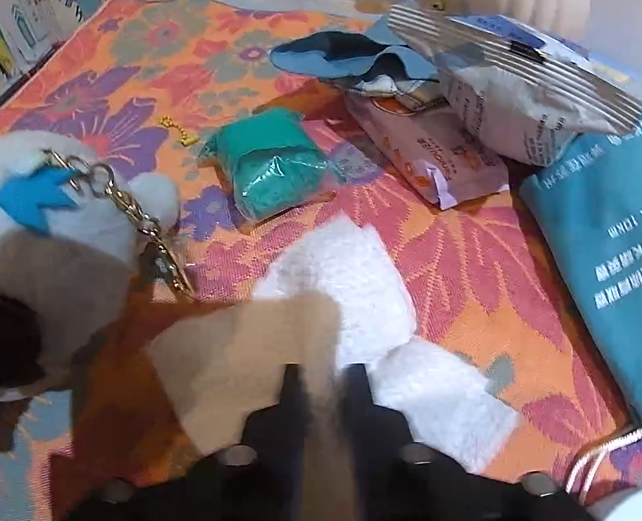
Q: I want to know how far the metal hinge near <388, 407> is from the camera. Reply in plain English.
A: I don't see the metal hinge anywhere in the frame.
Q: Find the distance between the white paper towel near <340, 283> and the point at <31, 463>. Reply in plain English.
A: The white paper towel near <340, 283> and the point at <31, 463> are 0.143 metres apart.
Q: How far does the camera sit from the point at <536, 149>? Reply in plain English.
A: Looking through the camera, the point at <536, 149> is about 0.127 metres away.
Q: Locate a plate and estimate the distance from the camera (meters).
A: I can't find the plate in this picture.
